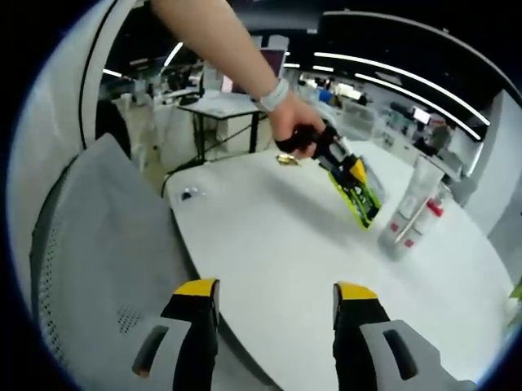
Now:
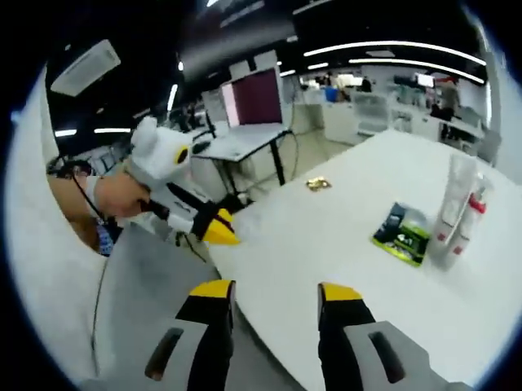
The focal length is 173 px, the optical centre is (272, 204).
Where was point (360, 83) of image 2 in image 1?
[356, 97]
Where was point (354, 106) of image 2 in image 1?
[342, 113]
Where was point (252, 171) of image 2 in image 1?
[226, 143]
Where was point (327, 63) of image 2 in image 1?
[333, 69]
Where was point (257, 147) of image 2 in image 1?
[240, 113]
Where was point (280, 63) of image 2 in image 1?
[288, 53]
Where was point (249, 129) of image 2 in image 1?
[238, 97]
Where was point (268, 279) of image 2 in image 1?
[220, 228]
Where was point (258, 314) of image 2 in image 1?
[202, 259]
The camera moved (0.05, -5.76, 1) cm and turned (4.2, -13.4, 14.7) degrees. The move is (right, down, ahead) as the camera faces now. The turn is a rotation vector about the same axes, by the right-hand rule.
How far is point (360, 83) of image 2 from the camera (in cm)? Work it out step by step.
Match in image 1: (356, 97)
Lens distortion: too large to triangulate
Depth by eye ≈ 379.4 cm
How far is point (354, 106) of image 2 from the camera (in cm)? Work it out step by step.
Match in image 1: (342, 113)
Lens distortion: too large to triangulate
Depth by eye ≈ 158.6 cm
